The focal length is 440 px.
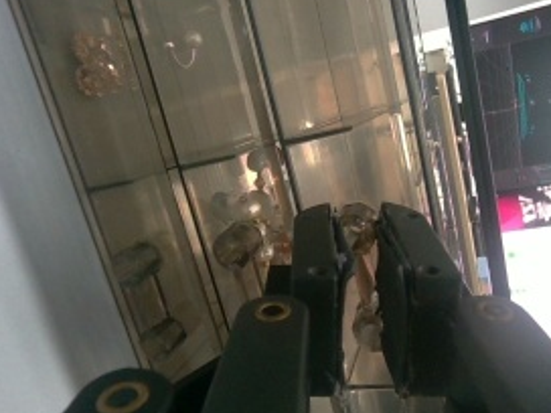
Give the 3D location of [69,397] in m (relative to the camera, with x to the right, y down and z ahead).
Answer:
(-0.058, 0.055, 0.130)

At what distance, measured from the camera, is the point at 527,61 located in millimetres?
1356

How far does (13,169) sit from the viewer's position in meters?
0.13

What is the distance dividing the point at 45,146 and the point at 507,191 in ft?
5.29

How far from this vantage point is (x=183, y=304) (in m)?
0.12

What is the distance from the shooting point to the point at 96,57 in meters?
0.13

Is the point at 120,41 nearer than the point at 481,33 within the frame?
Yes

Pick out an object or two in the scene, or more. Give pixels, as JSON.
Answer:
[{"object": "clear box", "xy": [225, 126]}]

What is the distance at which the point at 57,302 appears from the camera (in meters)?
0.13

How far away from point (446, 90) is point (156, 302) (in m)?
1.28

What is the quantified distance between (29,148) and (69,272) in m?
0.04

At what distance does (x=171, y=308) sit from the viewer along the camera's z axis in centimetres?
12.0

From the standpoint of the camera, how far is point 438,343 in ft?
0.23

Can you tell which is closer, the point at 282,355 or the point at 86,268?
the point at 282,355

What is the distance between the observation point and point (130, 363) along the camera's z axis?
0.473 ft

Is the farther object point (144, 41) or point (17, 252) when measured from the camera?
point (17, 252)

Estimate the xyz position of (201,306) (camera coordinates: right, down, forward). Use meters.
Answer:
(-0.019, 0.026, 0.117)

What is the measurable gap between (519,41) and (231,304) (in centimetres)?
157.1
